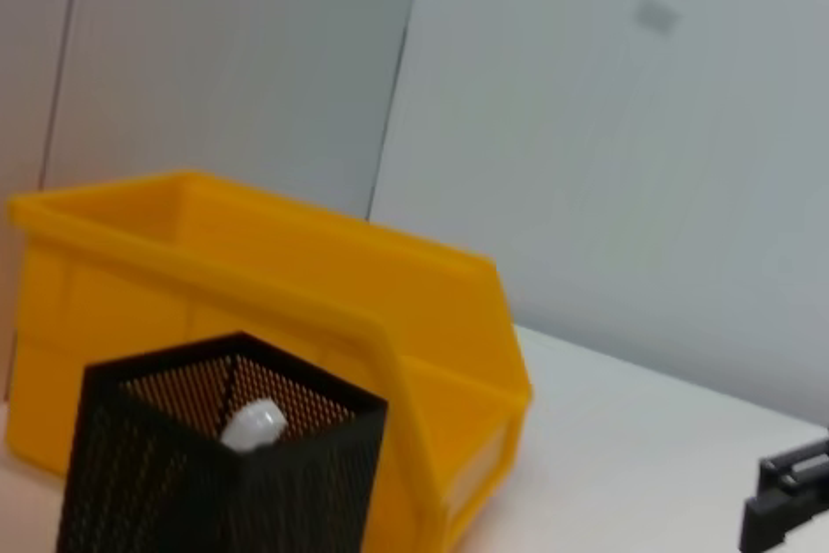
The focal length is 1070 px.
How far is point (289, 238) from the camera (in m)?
0.561
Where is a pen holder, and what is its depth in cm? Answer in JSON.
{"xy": [213, 467], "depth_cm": 30.4}
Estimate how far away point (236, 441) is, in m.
0.303
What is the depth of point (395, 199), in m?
0.897
